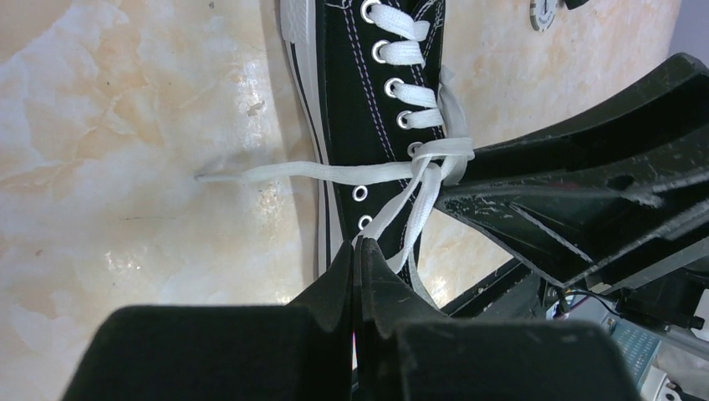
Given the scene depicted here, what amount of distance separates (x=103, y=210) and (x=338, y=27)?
12.0cm

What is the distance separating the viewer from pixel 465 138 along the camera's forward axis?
18.2cm

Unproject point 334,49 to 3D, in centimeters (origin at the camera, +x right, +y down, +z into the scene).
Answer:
(-1.1, -6.4, 15.3)

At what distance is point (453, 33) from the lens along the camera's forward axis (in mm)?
241

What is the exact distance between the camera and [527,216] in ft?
0.58

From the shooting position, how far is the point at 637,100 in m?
0.16

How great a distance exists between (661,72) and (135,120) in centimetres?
22.7

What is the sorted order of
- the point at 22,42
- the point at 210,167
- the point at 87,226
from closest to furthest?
the point at 22,42 < the point at 87,226 < the point at 210,167

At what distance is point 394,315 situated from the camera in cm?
7.5

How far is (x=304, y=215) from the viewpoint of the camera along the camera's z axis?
0.20 meters

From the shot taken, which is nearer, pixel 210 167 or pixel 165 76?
pixel 165 76

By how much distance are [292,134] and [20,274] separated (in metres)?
0.12

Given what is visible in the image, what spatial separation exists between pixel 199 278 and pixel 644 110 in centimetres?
22.1

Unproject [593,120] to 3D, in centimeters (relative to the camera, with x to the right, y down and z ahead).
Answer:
(11.3, -3.9, 17.4)

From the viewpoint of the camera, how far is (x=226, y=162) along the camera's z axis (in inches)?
6.61

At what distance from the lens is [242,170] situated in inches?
6.85

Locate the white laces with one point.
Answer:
[292,173]

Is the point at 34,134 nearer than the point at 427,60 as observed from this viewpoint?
Yes
